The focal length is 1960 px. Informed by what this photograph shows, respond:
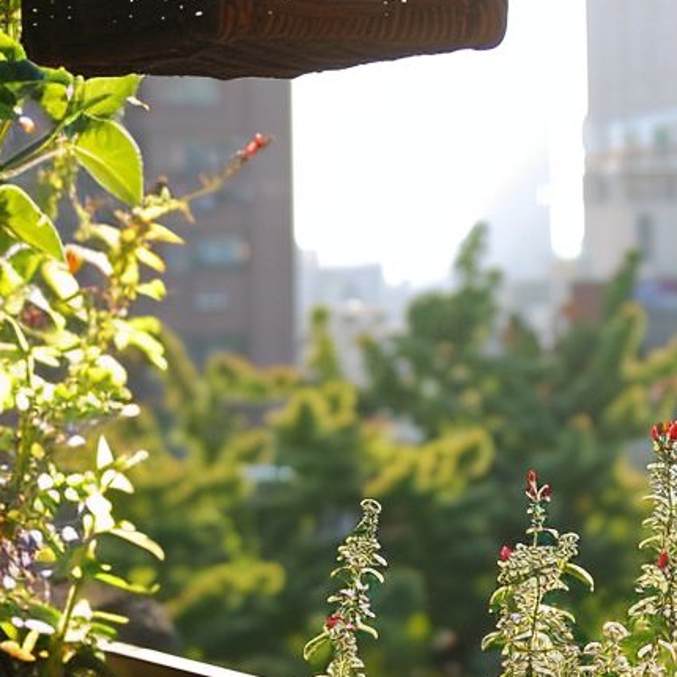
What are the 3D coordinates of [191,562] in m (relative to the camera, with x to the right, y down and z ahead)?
(-1.39, 2.12, 18.56)

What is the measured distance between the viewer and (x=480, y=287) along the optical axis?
20423 mm

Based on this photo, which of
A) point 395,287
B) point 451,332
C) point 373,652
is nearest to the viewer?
point 373,652

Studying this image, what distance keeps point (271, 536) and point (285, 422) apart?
114 cm

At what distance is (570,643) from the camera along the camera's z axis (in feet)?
5.10

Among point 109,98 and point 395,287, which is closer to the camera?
point 109,98

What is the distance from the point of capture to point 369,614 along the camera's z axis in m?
1.54

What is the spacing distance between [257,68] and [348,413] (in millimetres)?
18070

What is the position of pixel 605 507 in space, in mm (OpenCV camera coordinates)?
(2518, 1603, 18997)

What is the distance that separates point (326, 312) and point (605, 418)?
13.8 feet

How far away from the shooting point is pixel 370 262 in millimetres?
71247

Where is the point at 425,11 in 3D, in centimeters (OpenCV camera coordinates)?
(6, -22, 130)

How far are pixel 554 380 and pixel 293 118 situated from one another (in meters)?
26.1

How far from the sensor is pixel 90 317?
7.70ft

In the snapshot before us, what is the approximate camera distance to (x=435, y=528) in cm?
1855

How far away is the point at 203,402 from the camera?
18674mm

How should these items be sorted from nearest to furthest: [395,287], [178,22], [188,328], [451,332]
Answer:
[178,22] → [451,332] → [188,328] → [395,287]

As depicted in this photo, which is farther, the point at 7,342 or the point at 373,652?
the point at 373,652

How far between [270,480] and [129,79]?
58.9ft

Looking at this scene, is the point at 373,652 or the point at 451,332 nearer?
the point at 373,652

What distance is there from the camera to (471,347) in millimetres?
21063

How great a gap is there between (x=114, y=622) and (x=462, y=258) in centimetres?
1755

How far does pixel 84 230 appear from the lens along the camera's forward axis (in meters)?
2.37
